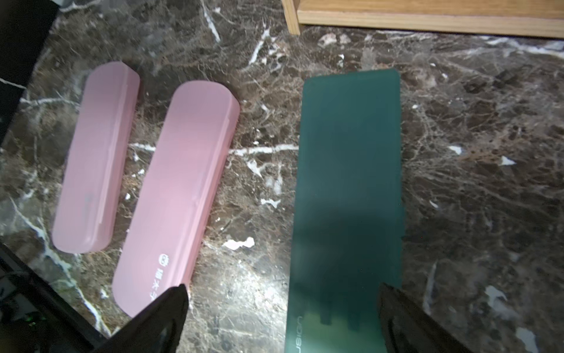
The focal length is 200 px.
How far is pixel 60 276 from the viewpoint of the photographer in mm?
245

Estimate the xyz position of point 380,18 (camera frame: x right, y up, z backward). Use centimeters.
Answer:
(7.9, 11.7, -15.4)

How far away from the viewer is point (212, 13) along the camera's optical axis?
0.24m

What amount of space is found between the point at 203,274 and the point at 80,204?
0.17 m

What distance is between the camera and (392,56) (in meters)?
0.16

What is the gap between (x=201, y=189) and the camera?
17.9cm

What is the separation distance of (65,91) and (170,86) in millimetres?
214

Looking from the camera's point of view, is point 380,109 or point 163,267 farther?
point 163,267

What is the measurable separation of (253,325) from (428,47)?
0.830ft

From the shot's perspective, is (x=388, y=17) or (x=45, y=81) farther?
(x=45, y=81)

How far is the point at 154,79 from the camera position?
25.0cm

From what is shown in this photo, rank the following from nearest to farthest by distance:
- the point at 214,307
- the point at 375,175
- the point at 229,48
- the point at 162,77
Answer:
the point at 375,175 → the point at 214,307 → the point at 229,48 → the point at 162,77

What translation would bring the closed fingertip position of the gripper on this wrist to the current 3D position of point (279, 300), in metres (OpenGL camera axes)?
(-0.001, -0.041, -0.066)

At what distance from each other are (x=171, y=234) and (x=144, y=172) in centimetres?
9.2

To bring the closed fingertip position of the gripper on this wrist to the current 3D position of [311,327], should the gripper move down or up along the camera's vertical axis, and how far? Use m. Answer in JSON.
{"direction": "down", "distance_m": 0.036}

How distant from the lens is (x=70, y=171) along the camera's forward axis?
0.24 meters

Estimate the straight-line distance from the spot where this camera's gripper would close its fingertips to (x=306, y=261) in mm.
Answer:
41

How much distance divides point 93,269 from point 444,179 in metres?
0.36

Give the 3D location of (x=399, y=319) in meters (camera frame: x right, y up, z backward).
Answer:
(0.047, -0.050, -0.077)

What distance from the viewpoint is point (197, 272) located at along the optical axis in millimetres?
188

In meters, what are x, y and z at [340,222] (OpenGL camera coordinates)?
(0.041, -0.026, -0.131)

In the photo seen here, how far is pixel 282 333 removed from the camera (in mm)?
157

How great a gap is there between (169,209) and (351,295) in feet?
0.55

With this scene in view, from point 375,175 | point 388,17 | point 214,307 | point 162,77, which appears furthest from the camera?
point 162,77

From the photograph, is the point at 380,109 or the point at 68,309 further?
the point at 68,309

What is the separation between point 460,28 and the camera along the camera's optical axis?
0.14 meters

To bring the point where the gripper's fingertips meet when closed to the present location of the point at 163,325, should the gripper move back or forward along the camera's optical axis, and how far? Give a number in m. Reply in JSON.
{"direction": "back", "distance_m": 0.018}
